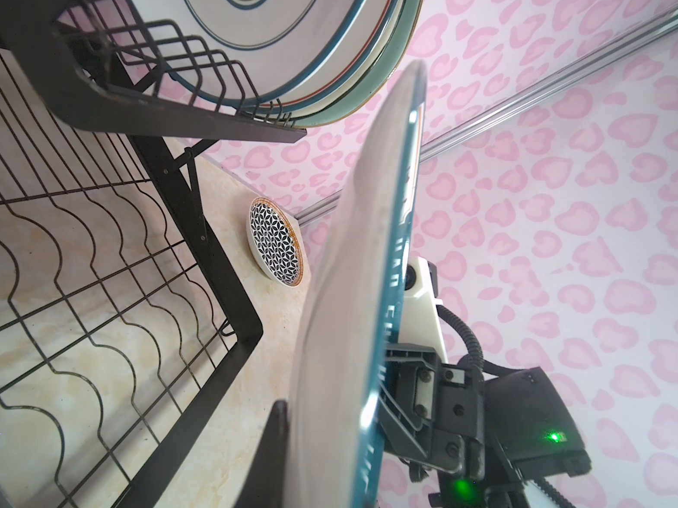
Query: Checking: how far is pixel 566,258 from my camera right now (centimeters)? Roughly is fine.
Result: 69 centimeters, roughly.
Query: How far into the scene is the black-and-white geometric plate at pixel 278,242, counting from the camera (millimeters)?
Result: It's about 660 millimeters away.
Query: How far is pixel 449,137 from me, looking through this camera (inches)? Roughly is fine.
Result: Looks like 32 inches.
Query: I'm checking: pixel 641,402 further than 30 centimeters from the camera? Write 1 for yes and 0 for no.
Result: 1
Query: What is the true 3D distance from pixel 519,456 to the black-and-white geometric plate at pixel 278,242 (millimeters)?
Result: Around 533 millimeters.
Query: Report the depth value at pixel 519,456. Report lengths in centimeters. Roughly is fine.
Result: Somewhere near 24 centimeters.
